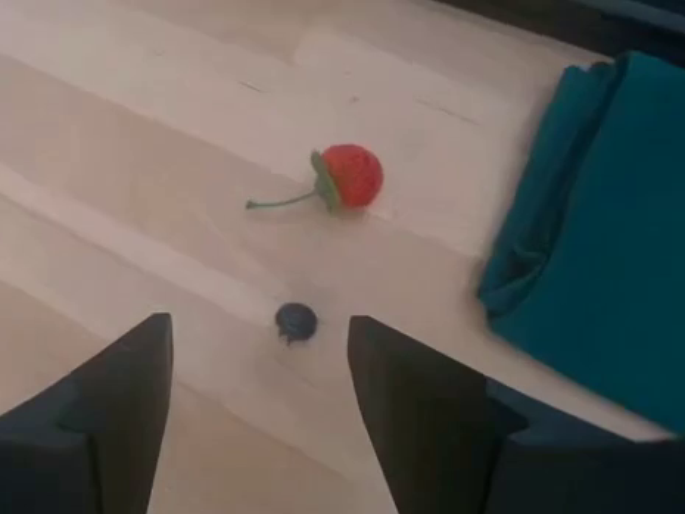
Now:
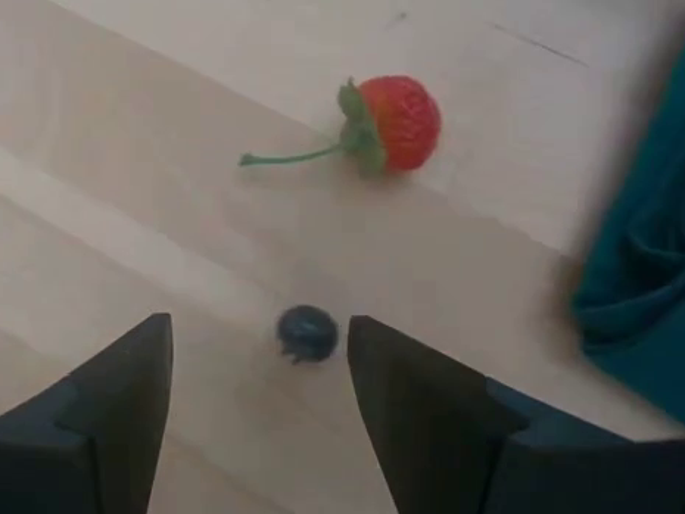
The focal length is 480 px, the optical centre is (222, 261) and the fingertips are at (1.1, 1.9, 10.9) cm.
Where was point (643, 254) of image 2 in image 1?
[518, 254]
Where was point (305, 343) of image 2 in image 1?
[294, 328]
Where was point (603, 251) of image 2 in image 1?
[496, 253]
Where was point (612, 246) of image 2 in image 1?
[501, 250]
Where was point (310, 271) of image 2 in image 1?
[297, 279]
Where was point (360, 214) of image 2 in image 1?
[333, 238]
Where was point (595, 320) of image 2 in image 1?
[490, 300]
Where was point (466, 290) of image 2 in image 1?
[407, 286]
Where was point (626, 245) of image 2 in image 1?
[510, 248]
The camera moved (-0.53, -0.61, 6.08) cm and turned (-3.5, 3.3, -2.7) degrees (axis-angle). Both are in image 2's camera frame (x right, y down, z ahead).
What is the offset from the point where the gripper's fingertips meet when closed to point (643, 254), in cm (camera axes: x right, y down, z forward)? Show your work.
Same point in image 1: (518, 254)
Lens distortion: small
Without the rotation = (518, 254) rotated by (3.5, -3.3, 2.7) degrees = (482, 238)
Disparity in x = 482 − 643 = -161 px
Pixels from centre = 482 − 222 = 260 px
Depth = (focal length × move right − pixels from centre × move ahead) ÷ disparity = (480 × (-0.53) − 260 × 6.08) ÷ (-161) = (-254.4 − 1580.8) ÷ (-161) = -1835.2 ÷ (-161) = 11.4 cm
Right of the camera ≈ 10.2 cm
Down from the camera ≈ -0.2 cm
From the fingertips = (right, down, depth) − fingertips = (10.2, -0.2, 11.4) − (1.1, 1.9, 10.9) = (9.1, -2.1, 0.5) cm
Between the fingers? no
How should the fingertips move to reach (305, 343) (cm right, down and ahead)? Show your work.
Same point in image 1: (294, 328)
Lens distortion: small
Without the rotation = (294, 328) rotated by (3.5, -3.3, 2.7) degrees = (263, 301)
Disparity in x = 263 − 305 = -42 px
Pixels from centre = 263 − 222 = 41 px
Depth = (focal length × move right − pixels from centre × move ahead) ÷ disparity = (480 × (-0.53) − 41 × 6.08) ÷ (-42) = (-254.4 − 249.28) ÷ (-42) = -503.68 ÷ (-42) = 12.0 cm
Right of the camera = (x − centre x) × depth ÷ focal length = (305 − 222) × 12.0 ÷ 480 = 2.1 cm
Down from the camera = (y − centre y) × depth ÷ focal length = (343 − 261) × 12.0 ÷ 480 = 2.0 cm
From the fingertips = (right, down, depth) − fingertips = (2.1, 2.0, 12.0) − (1.1, 1.9, 10.9) = (1.0, 0.1, 1.1) cm
Between the fingers? maybe
